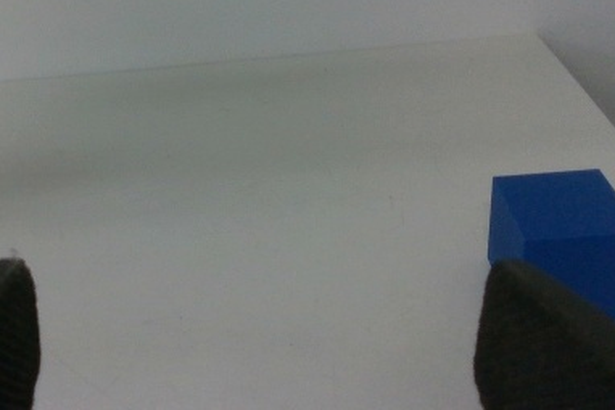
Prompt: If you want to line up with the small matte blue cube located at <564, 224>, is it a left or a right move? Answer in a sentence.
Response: To grasp the small matte blue cube located at <564, 224>, the jaws have to slide right.

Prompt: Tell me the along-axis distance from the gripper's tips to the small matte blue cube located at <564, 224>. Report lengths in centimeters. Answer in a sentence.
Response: Counting only the direction the gripper points, the small matte blue cube located at <564, 224> is ahead of the jaw tips by 17.9 centimetres.

